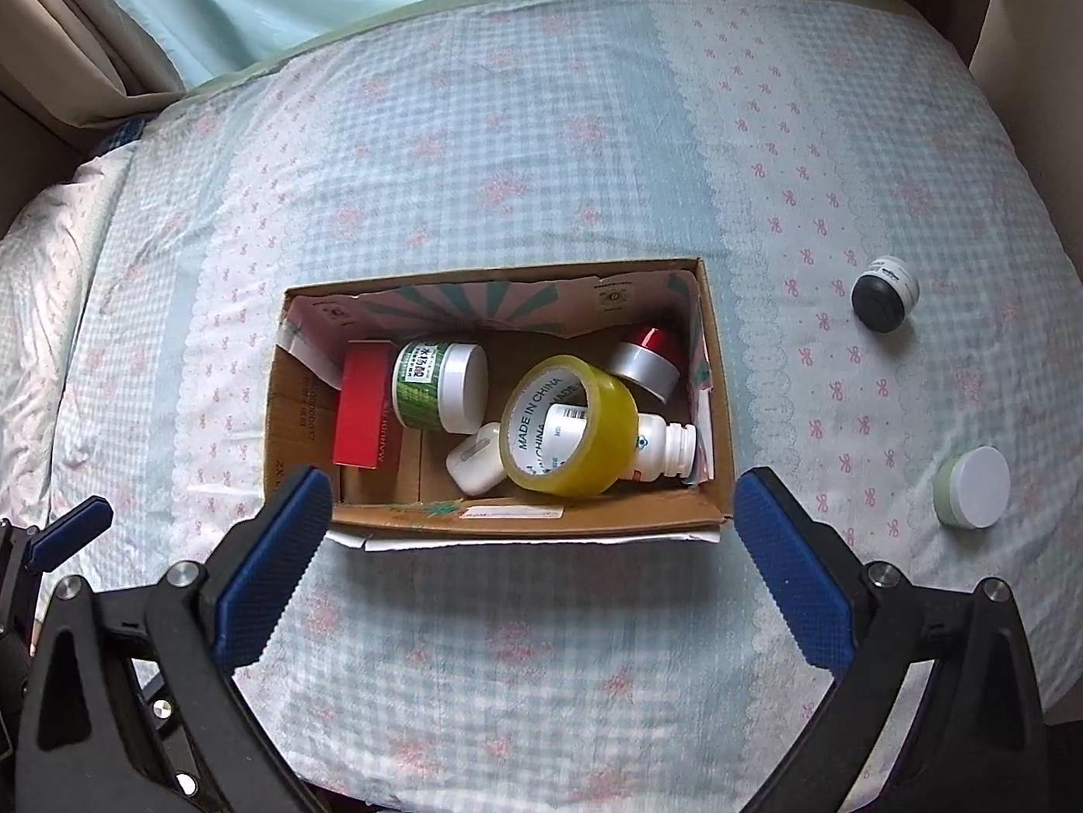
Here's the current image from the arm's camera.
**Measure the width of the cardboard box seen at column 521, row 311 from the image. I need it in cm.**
17.5

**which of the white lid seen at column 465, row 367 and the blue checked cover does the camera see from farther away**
blue checked cover

